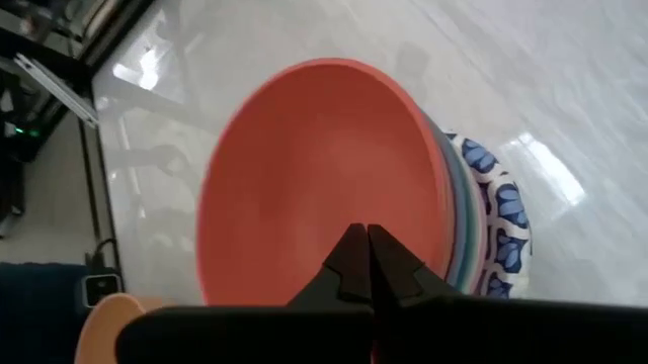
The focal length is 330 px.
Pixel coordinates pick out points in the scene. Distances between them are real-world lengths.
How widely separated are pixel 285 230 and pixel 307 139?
6.2 cm

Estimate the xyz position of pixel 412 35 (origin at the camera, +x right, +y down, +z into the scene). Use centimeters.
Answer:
(8.7, -15.4, 33.7)

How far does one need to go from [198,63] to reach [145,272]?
32.8 centimetres

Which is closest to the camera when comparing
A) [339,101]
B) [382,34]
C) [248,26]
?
[339,101]

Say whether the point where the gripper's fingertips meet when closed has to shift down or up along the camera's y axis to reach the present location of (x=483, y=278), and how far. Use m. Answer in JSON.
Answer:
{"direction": "down", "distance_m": 0.039}

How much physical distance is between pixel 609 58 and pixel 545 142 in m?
0.075

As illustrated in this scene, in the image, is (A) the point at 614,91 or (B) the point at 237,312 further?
(A) the point at 614,91

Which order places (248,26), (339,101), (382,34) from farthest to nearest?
1. (248,26)
2. (382,34)
3. (339,101)

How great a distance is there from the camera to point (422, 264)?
0.248 ft

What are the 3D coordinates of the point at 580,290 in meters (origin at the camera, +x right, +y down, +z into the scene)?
(0.167, 0.070, 0.215)

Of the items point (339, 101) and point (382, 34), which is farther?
point (382, 34)

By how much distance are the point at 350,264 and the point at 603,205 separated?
0.764 feet

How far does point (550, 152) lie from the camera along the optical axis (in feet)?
0.806

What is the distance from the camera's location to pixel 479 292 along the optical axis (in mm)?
199

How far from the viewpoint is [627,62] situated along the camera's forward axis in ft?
0.770

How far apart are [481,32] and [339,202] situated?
0.725 feet

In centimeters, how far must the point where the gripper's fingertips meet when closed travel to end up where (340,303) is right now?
5.1

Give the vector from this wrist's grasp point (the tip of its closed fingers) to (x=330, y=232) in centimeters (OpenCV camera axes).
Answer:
(-0.9, 1.1, 9.8)

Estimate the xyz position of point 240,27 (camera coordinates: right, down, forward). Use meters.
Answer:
(-0.131, -0.235, 0.487)

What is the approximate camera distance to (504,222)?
199 millimetres

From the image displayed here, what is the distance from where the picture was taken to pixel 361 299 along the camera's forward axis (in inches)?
2.38

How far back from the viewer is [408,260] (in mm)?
78

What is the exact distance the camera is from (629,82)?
231 mm

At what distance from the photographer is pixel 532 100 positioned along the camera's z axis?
0.262 meters

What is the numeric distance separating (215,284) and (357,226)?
0.122 m

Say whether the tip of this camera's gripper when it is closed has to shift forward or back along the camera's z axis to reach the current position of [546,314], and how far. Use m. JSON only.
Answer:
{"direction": "back", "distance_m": 0.074}
